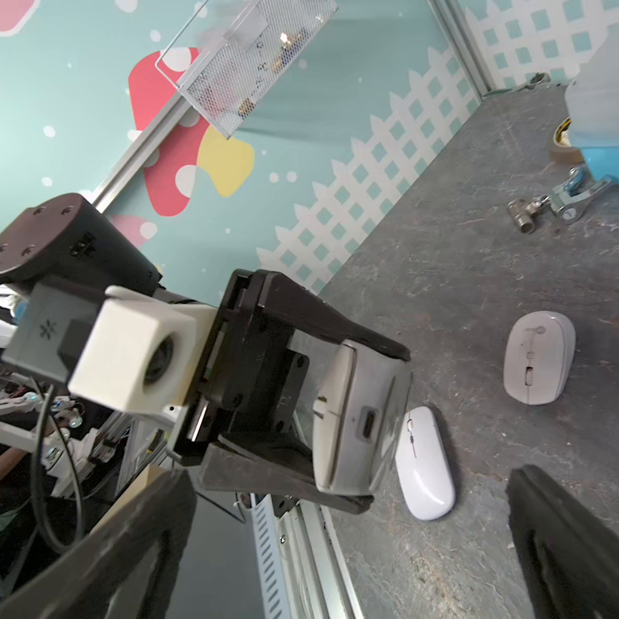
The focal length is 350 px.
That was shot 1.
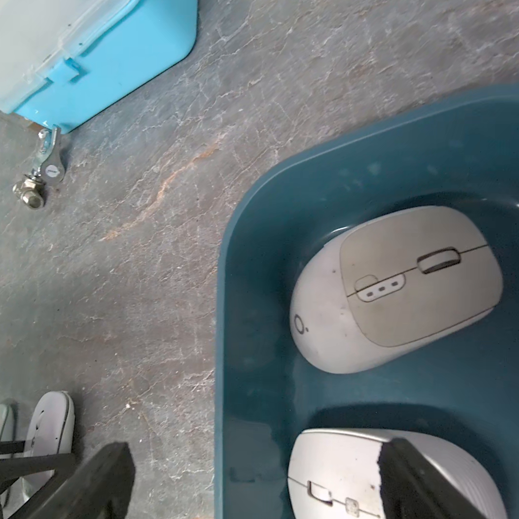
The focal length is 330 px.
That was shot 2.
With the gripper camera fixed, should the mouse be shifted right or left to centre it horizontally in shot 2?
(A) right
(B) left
(B)
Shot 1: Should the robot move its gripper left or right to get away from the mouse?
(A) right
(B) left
(B)
